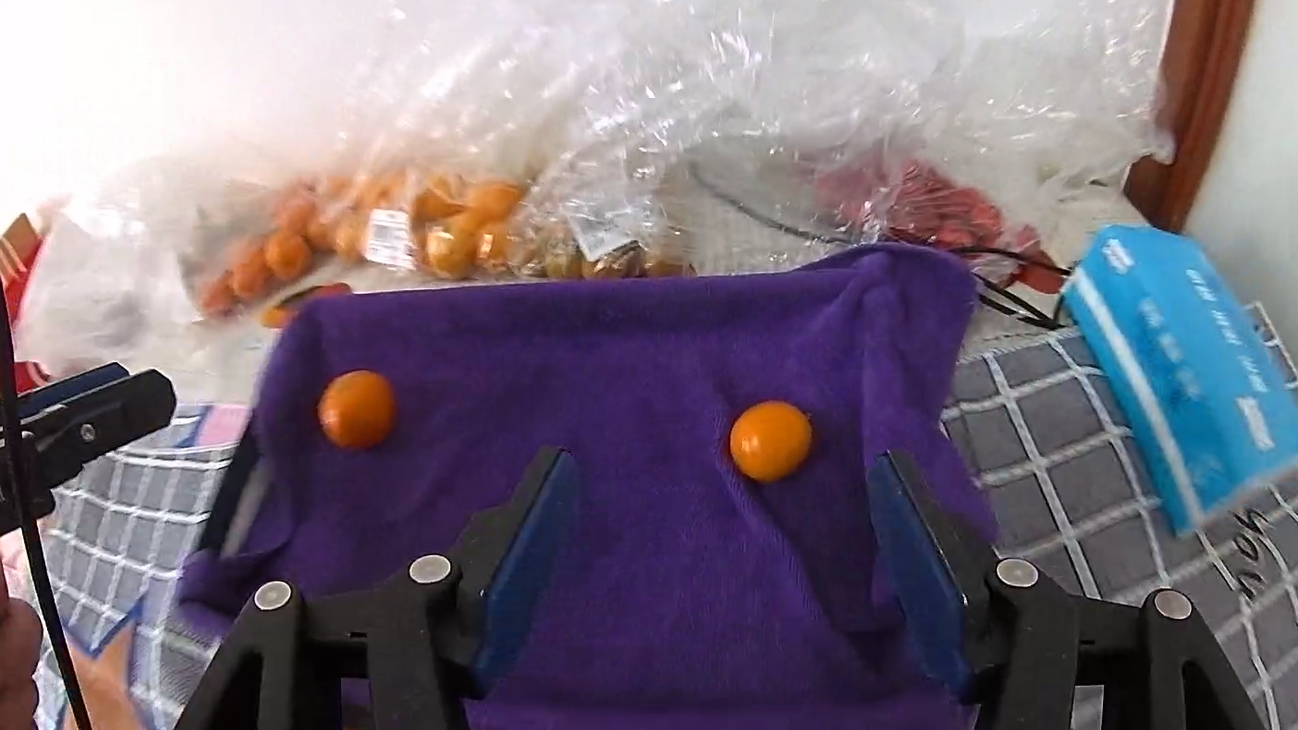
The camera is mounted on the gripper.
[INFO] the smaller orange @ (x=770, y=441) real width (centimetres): 3.4
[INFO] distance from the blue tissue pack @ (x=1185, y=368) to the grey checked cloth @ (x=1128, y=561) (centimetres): 8.9
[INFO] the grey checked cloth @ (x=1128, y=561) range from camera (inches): 7.1
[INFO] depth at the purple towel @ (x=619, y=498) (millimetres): 230
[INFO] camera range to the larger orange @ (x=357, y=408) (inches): 9.2
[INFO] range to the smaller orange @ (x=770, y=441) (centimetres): 22.3
